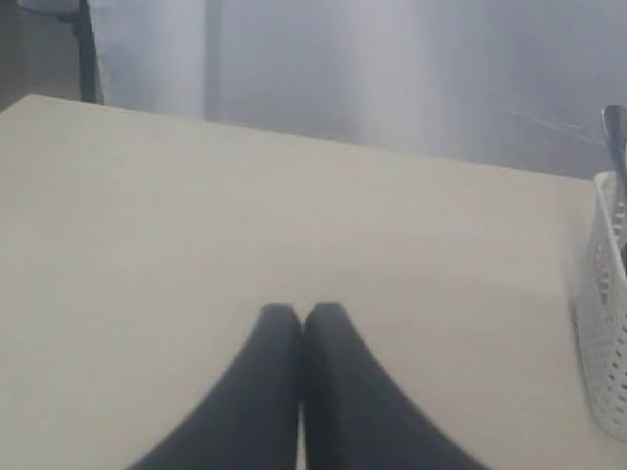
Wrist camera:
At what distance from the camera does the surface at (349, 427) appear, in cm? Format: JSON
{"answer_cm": 8.2}
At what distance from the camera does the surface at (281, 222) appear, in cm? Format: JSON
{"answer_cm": 58.3}
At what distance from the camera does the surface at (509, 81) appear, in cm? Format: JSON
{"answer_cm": 94.5}
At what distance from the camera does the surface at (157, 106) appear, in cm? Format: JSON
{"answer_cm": 97.3}
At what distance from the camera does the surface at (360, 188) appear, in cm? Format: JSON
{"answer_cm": 64.5}
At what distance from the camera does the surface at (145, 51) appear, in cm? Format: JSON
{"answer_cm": 93.9}
